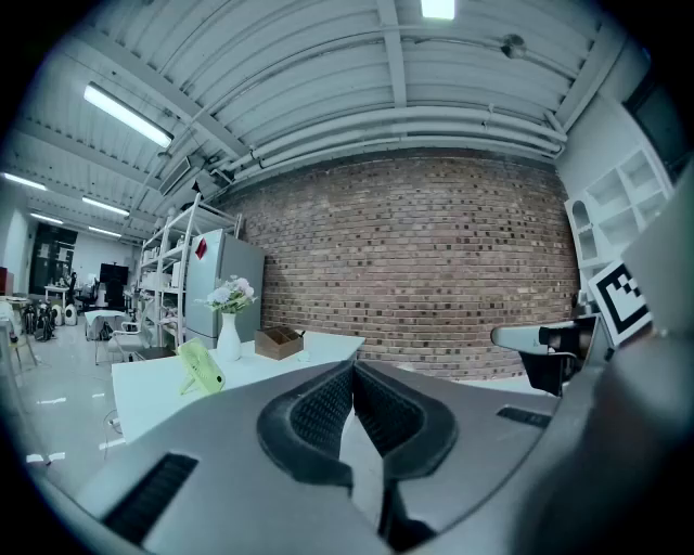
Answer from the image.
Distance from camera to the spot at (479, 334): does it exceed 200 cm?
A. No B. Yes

A.

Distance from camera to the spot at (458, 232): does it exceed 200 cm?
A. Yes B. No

B.

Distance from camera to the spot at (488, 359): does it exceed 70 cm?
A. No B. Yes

B.

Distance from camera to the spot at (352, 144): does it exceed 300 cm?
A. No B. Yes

A.

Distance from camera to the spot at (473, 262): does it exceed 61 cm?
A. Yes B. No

A.

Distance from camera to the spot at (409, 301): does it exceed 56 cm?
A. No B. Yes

B.

